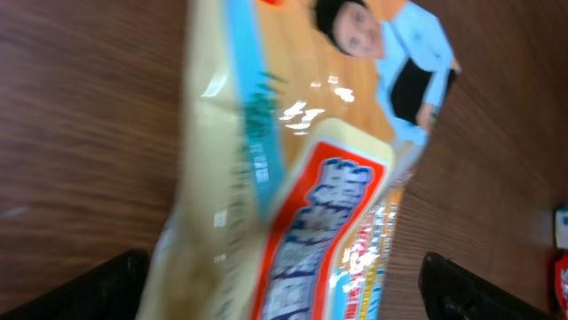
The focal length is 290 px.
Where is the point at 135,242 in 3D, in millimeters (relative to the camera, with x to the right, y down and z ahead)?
(-51, 29, 101)

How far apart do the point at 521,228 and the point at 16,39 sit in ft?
1.433

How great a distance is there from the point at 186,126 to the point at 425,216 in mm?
179

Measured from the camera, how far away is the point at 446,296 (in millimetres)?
80

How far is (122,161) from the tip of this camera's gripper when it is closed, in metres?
0.065

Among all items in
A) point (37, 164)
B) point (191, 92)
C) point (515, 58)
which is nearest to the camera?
point (37, 164)

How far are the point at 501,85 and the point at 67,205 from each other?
36.8 cm

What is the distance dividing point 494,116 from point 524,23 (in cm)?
14.6

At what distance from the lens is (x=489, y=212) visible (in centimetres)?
27.3

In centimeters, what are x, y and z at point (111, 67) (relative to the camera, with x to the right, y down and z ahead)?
(-5.8, -3.1, 9.7)

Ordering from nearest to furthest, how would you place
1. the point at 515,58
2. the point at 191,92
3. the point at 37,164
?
the point at 37,164, the point at 191,92, the point at 515,58

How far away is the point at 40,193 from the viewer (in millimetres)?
86

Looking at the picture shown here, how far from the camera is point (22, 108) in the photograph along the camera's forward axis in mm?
84

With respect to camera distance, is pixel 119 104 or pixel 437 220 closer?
pixel 119 104

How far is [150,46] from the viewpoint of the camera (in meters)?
0.104

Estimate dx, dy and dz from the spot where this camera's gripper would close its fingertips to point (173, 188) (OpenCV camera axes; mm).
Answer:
(-40, -24, 14)

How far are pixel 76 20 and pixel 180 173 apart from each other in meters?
0.060

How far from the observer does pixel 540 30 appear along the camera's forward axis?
0.365 meters

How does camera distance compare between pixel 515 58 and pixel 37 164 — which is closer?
pixel 37 164

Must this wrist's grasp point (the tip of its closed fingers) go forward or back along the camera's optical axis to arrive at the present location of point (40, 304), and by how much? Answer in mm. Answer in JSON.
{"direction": "back", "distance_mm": 35}

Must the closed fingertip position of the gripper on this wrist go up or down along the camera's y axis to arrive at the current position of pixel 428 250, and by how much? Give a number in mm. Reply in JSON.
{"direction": "down", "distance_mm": 32}

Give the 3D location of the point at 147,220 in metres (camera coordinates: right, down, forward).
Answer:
(-0.048, 0.022, 0.103)

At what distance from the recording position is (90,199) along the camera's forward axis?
93 millimetres

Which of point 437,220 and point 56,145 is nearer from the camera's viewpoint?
point 56,145

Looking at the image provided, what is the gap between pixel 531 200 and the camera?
1.122ft

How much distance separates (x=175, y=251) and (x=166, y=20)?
0.085 metres

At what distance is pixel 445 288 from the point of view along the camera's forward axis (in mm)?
80
